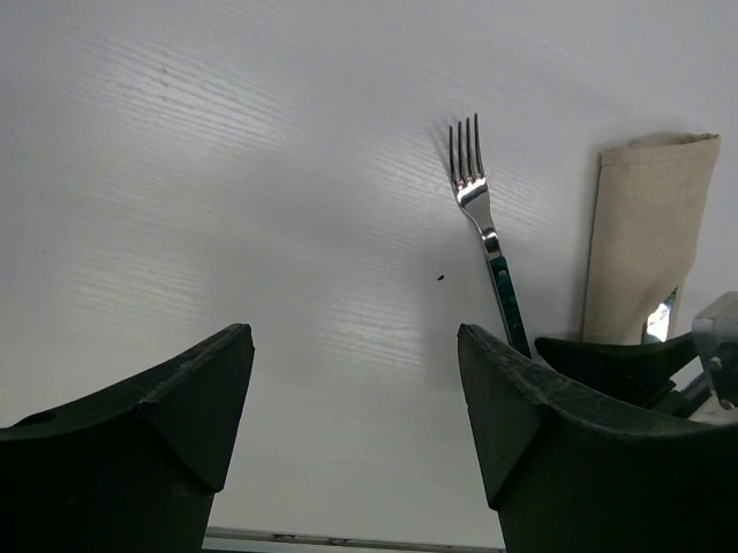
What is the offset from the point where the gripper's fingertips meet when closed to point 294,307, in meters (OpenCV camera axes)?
(-0.046, 0.000, 0.152)

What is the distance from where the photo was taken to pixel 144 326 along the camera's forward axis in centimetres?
28.1

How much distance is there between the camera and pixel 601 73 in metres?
0.313

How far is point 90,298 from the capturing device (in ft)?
0.882

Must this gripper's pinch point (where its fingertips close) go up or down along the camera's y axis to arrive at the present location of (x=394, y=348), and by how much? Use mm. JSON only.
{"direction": "down", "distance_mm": 31}

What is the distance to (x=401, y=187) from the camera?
299 millimetres

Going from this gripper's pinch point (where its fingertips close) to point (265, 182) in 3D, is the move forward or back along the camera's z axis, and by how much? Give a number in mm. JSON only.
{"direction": "forward", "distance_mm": 127}

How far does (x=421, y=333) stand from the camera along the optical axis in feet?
1.085

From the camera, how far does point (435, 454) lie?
1.190ft

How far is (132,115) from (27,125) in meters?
0.052

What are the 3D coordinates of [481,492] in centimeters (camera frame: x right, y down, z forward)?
(9.4, 18.0, 38.6)

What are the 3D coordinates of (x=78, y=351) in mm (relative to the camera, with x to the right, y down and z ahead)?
(-180, 42, 275)

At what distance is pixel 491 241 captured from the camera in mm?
323

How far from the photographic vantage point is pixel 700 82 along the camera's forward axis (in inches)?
13.18

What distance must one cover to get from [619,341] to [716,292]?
12.7 centimetres

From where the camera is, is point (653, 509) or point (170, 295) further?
point (170, 295)

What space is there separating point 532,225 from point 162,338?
267 millimetres

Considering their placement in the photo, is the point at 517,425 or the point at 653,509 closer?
the point at 653,509

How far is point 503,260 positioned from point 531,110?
0.346 feet

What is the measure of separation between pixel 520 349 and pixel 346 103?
221 mm

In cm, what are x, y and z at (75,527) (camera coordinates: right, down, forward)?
(-4.3, 3.6, 6.5)

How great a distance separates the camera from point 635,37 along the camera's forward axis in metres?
0.312

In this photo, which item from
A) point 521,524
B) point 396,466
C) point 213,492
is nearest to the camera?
point 521,524

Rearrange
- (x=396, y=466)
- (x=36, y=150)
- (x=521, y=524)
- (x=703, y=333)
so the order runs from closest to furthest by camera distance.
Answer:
1. (x=521, y=524)
2. (x=703, y=333)
3. (x=36, y=150)
4. (x=396, y=466)

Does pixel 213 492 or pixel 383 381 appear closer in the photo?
pixel 213 492

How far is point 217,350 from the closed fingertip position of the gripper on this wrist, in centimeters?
4.7
